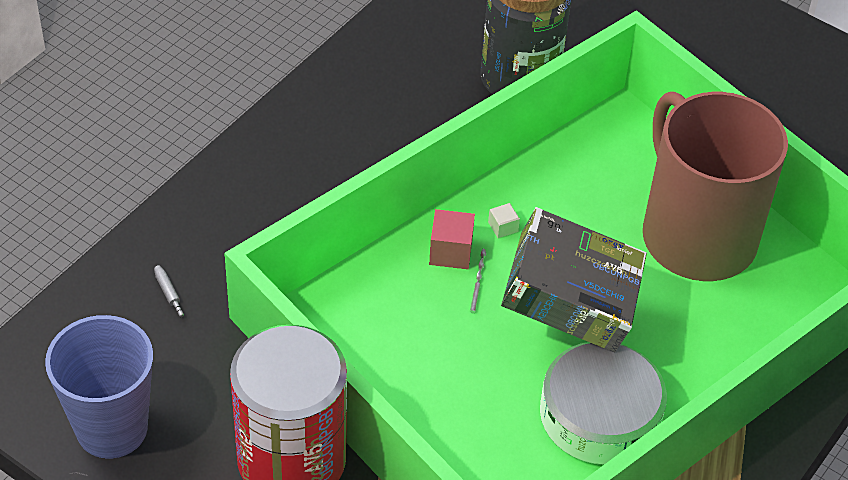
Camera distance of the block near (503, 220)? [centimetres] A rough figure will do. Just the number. 131
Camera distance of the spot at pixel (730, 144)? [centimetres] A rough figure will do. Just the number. 131
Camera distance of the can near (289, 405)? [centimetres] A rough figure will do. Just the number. 109
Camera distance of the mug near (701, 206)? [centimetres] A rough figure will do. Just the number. 124
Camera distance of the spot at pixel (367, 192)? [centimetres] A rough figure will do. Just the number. 127
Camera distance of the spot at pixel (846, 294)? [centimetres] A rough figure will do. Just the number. 121
